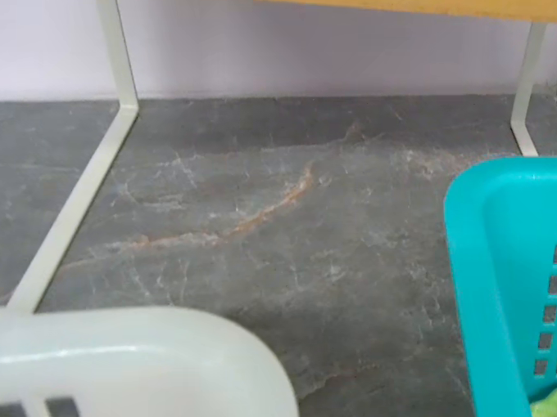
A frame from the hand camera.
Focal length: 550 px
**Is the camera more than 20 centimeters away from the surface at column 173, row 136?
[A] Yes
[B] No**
A

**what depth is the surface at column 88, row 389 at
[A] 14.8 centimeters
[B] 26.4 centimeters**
A

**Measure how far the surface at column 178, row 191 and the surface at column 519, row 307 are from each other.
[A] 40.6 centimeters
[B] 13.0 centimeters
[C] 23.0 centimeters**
C

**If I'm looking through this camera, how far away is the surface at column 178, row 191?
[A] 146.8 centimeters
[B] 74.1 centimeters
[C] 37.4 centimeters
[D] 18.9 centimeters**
C

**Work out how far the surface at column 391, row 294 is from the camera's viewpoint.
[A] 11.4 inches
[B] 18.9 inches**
A

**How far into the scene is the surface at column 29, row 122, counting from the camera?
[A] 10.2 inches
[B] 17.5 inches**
B

